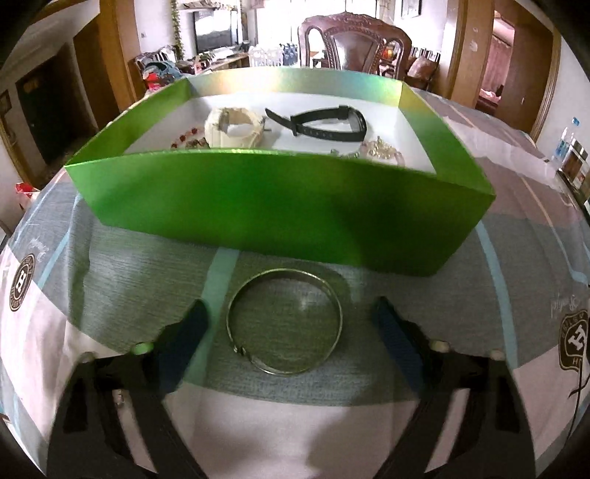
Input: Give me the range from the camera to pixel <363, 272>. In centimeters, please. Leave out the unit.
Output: 13.1
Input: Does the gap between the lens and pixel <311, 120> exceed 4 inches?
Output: Yes
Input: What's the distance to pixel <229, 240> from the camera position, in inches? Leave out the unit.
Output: 5.2
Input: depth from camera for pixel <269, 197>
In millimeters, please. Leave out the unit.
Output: 97
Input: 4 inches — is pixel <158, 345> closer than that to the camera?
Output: Yes
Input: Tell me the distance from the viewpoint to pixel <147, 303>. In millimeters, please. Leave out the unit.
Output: 118
